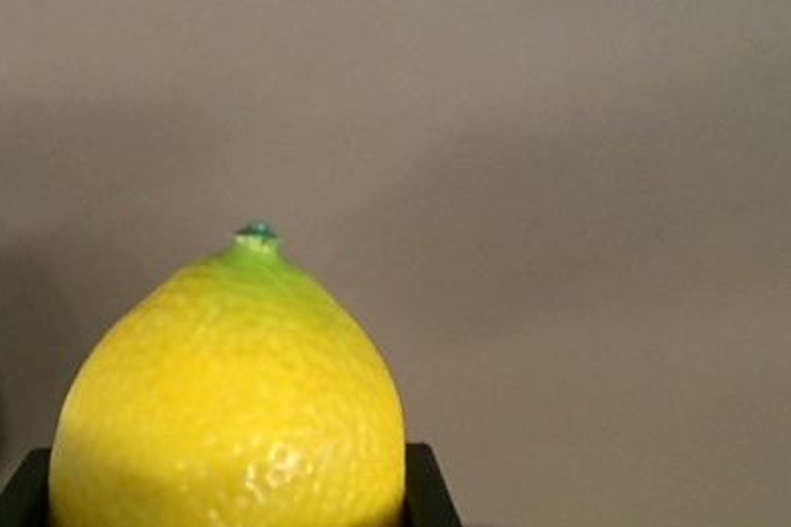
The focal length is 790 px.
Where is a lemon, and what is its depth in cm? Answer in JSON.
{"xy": [226, 473], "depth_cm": 12.1}
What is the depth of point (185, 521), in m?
0.120
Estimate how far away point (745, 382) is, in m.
0.312
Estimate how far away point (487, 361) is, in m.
0.302
